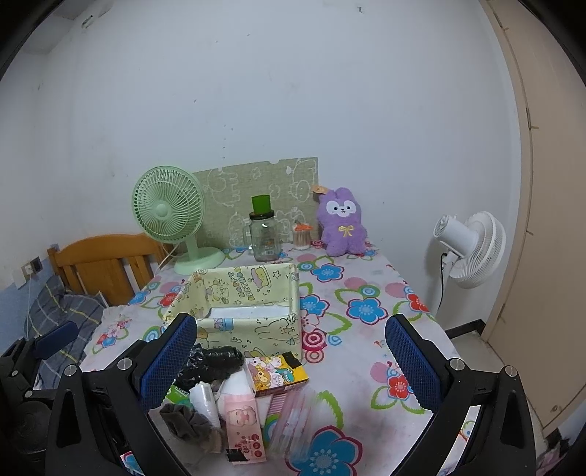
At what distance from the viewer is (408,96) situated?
576 mm

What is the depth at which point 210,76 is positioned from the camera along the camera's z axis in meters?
0.55

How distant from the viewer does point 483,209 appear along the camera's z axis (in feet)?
2.41

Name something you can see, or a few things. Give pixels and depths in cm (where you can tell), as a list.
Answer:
- pink tissue pack [242,417]: 20.5 cm
- colourful small box [275,374]: 24.7 cm
- clear packet [296,414]
- yellow cartoon-print fabric box [256,326]: 27.1 cm
- black plastic bag [209,363]: 25.2 cm
- white fan [468,249]: 58.8 cm

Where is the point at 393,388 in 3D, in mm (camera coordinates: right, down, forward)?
(136, 185, 239)

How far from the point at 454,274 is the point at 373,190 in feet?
1.36

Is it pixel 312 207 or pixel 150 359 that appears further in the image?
pixel 312 207

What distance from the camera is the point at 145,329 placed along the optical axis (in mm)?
384

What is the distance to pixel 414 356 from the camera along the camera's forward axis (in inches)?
2.91

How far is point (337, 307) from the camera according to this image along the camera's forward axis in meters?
0.42

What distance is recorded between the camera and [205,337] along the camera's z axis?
0.28 meters

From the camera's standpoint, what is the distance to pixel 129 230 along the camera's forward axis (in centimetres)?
73.8

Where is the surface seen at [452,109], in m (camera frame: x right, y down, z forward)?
(0.624, -0.550, 0.579)

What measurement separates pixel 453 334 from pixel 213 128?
1.58m

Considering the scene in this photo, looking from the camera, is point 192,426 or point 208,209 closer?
point 192,426

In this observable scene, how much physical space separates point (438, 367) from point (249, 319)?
23.9 cm

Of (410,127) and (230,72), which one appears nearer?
(230,72)

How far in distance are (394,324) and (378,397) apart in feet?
0.70
